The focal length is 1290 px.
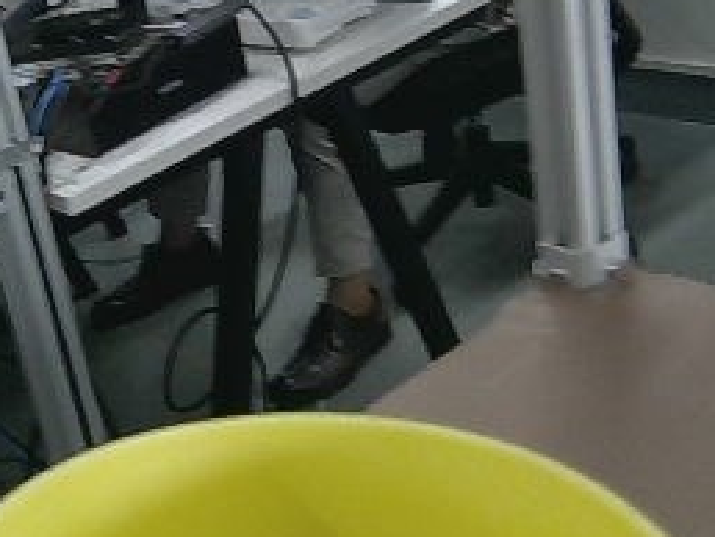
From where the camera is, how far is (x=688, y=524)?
0.559 metres

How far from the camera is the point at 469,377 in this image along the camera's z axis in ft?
2.313

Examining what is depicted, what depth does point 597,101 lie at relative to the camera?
746mm

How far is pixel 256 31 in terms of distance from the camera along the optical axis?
5.250 ft

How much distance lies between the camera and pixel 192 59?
143.9 cm

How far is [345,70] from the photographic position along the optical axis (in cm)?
151.5

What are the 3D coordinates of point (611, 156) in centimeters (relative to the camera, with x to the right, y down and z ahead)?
(14.7, -6.6, 77.5)

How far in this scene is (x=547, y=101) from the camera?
2.462 feet

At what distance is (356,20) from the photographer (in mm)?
1622

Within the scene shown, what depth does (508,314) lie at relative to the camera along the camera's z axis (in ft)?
2.502
